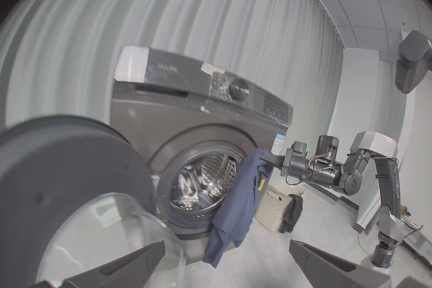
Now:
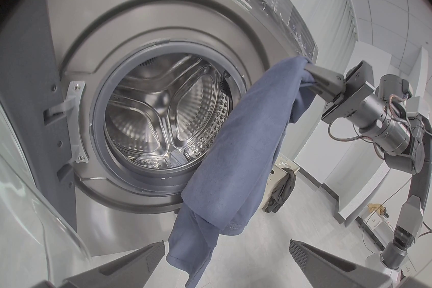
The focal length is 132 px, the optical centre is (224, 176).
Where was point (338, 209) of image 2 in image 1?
[357, 219]
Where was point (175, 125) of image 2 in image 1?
[200, 175]
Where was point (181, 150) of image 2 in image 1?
[206, 191]
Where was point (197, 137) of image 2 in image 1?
[216, 182]
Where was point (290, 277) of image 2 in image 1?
[305, 287]
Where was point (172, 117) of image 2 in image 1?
[197, 169]
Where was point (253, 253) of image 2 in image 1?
[270, 267]
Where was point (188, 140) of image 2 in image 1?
[210, 184]
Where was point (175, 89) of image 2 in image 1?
hidden
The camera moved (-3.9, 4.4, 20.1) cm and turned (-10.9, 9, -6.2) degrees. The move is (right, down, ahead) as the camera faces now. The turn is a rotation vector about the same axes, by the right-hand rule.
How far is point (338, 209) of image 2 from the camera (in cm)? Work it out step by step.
Match in image 1: (357, 219)
Lens distortion: too large to triangulate
Depth by eye ~ 140.7 cm
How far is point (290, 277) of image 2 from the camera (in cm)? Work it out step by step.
Match in image 1: (305, 287)
Lens distortion: too large to triangulate
Depth by eye ~ 55.9 cm
